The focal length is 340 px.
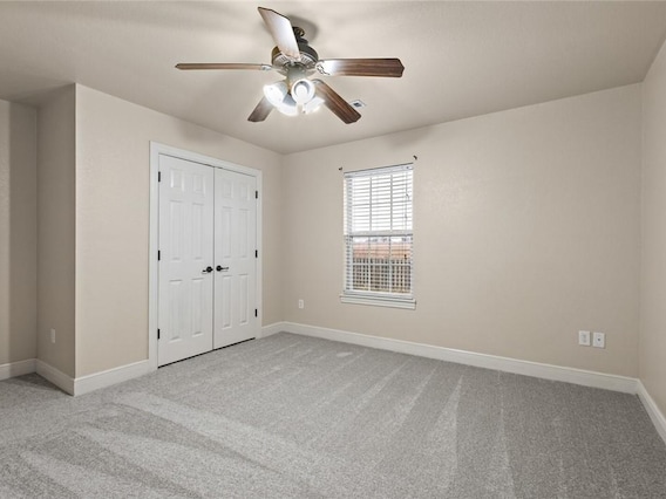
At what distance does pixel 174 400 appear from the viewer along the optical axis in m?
2.74

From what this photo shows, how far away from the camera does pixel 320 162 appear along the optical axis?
4.71 metres

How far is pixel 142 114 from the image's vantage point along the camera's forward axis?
11.0 feet

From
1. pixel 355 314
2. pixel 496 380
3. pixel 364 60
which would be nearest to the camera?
pixel 364 60

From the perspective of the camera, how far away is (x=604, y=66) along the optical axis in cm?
254

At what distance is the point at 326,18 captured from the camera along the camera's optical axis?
80.7 inches

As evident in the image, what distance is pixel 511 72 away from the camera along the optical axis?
2.65 m

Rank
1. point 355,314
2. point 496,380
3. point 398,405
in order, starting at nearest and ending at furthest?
1. point 398,405
2. point 496,380
3. point 355,314

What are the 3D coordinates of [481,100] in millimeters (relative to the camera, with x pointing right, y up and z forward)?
(1368, 1376, 3148)

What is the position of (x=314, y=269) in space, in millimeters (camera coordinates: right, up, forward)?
(-249, -286, 4769)

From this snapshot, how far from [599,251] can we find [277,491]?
311 cm

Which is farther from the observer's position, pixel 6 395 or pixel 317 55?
pixel 6 395

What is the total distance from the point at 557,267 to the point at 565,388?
41.4 inches

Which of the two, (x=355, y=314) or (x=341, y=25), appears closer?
(x=341, y=25)

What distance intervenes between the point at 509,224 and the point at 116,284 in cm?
378

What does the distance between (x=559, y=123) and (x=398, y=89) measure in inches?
60.6

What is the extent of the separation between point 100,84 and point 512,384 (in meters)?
4.40

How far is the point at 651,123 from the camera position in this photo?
8.47ft

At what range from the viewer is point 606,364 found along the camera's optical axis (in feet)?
9.61

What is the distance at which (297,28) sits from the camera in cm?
210

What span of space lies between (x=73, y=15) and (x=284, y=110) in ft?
4.35

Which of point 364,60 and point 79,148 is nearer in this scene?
point 364,60

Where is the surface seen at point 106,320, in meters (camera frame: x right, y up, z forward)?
(-2.04, -0.64, 3.11)
